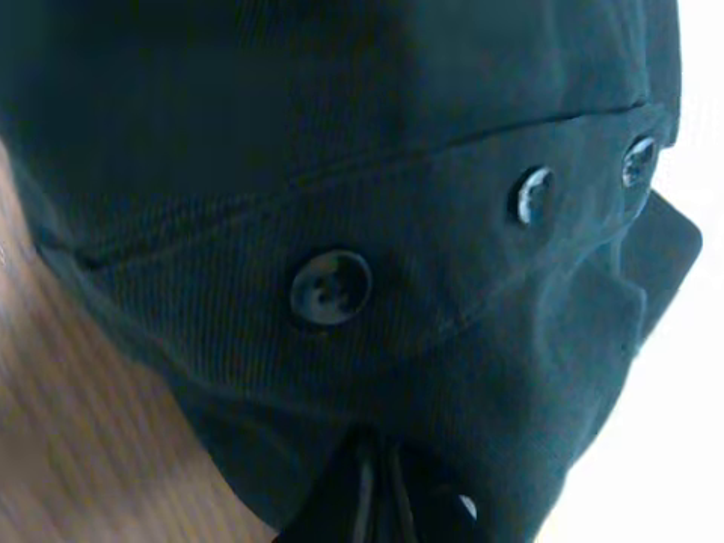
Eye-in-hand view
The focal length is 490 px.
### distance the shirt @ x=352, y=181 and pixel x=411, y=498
It's about 50 millimeters.

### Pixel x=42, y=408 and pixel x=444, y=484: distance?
87 millimeters

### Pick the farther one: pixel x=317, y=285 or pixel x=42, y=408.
Pixel x=42, y=408 is farther.

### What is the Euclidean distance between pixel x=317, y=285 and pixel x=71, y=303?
60 millimeters or so.

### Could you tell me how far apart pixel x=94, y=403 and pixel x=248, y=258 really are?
The distance is about 60 millimeters.

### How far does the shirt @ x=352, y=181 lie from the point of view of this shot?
About 84 millimeters from the camera.

